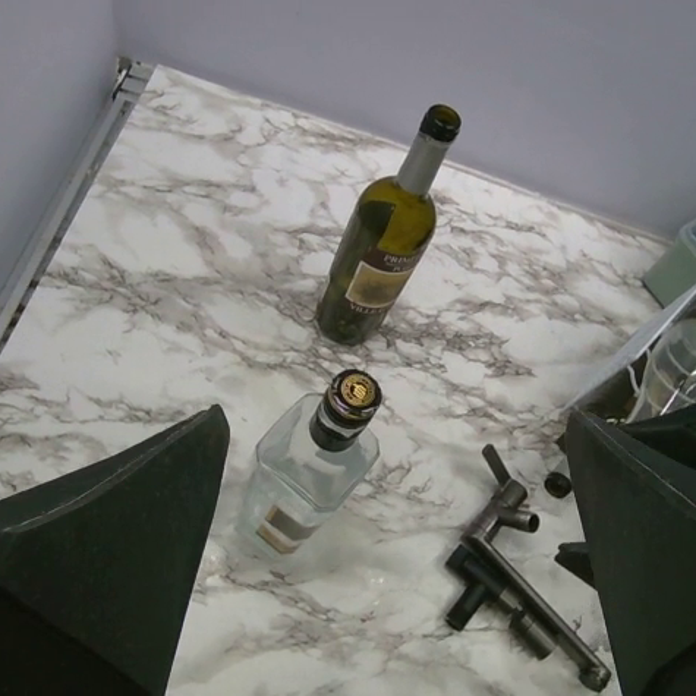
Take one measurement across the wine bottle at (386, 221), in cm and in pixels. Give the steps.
Actual size ≈ 7.1 cm
Endpoints: (356, 206), (428, 242)
Apparent size = √((428 - 356)² + (242 - 206)²) = 80 px
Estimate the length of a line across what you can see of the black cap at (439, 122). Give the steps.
Actual size ≈ 2.6 cm
Endpoints: (425, 116), (457, 130)
Apparent size = √((457 - 425)² + (130 - 116)²) = 35 px
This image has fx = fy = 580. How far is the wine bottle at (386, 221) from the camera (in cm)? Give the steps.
Distance = focal length · actual size / apparent size = 580 · 7.1 / 80 = 51.5 cm
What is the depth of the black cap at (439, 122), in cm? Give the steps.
Distance = focal length · actual size / apparent size = 580 · 2.6 / 35 = 43.1 cm
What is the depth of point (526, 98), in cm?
78.5
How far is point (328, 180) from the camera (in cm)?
75.6
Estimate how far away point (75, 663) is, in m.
0.085
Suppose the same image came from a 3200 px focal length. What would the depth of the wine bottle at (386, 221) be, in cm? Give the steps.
Distance = focal length · actual size / apparent size = 3200 · 7.1 / 80 = 284.0 cm
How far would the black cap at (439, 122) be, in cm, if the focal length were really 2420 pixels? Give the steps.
Distance = focal length · actual size / apparent size = 2420 · 2.6 / 35 = 179.8 cm
